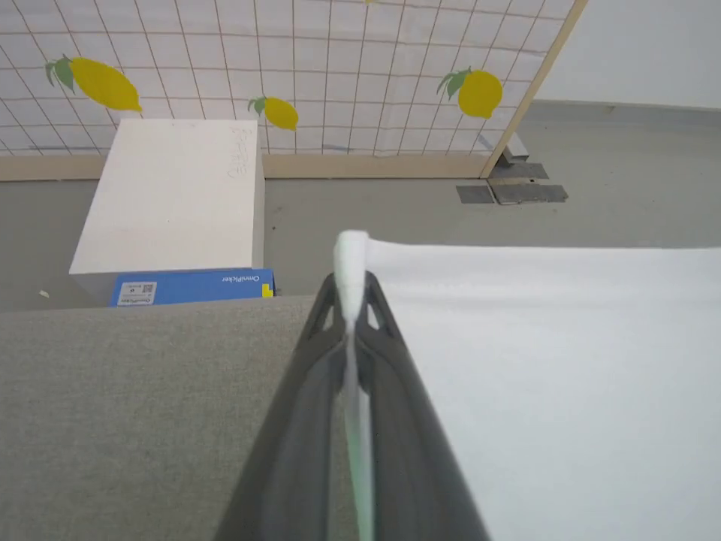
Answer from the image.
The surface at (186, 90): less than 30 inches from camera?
yes
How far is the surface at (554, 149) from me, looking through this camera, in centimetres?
90.8
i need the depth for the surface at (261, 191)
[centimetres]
63.4
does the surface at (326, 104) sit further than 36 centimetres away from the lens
yes
